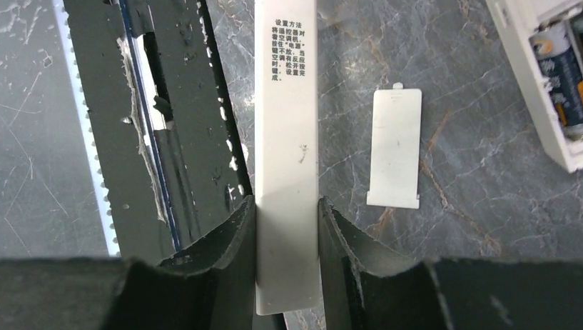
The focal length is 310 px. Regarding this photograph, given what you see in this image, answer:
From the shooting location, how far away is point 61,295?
0.032 metres

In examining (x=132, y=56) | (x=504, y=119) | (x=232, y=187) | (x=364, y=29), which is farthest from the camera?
(x=132, y=56)

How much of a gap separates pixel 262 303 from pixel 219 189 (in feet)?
0.312

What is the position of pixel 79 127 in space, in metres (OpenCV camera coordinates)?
(-0.166, -0.029, 0.240)

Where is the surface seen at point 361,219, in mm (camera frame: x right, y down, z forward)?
(39, 30, 171)

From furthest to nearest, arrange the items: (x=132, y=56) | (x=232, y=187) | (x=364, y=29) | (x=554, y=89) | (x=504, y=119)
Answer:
(x=132, y=56)
(x=232, y=187)
(x=364, y=29)
(x=504, y=119)
(x=554, y=89)

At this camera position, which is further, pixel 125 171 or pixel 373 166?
pixel 125 171

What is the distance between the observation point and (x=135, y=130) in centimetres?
21.9

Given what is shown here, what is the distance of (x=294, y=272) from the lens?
0.429 feet

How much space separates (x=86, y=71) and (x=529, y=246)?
304mm

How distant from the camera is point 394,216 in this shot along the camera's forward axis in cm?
16.5

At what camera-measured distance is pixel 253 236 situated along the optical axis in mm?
96

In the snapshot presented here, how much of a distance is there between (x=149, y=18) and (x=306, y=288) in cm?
20.6

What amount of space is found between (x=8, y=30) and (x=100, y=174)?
0.157 meters

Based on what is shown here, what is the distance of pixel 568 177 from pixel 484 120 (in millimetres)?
43

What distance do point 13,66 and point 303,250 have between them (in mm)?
301

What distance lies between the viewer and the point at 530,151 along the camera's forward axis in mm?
143

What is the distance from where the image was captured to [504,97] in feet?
0.478

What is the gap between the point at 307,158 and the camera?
0.442ft

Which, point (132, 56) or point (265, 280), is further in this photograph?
point (132, 56)

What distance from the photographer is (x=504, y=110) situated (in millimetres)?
146

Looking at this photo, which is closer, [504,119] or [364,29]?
[504,119]

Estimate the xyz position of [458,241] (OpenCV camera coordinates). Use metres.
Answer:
(0.085, 0.039, 0.155)
